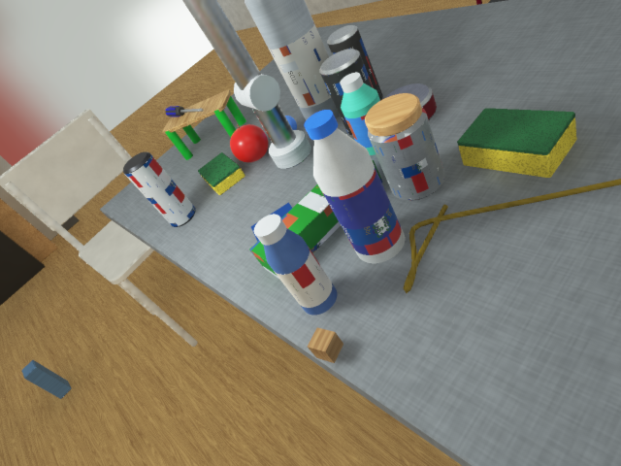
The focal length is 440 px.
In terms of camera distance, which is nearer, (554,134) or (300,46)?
(554,134)

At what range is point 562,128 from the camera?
18.55 inches

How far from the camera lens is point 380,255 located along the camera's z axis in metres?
0.498

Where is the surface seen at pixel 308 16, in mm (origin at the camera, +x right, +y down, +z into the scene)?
(-4, -351, 705)

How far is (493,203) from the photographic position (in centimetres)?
49.3

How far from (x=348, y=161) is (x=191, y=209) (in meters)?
0.427

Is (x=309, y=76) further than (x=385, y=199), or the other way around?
(x=309, y=76)

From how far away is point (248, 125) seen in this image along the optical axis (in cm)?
79.1

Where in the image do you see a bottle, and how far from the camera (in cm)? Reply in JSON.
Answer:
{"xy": [296, 265], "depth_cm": 44.2}

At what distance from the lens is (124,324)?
2087 millimetres

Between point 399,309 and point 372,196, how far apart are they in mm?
120

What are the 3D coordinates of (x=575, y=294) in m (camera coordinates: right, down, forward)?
(0.232, 0.054, 0.380)

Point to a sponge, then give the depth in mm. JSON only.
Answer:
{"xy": [518, 141], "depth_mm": 487}

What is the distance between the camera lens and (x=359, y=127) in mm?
634

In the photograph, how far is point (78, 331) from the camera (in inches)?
87.52

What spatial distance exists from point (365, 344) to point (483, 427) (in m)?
0.133

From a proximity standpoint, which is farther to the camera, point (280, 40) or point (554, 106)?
point (280, 40)

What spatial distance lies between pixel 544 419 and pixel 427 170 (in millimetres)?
291

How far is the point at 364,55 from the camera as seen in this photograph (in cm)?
71.0
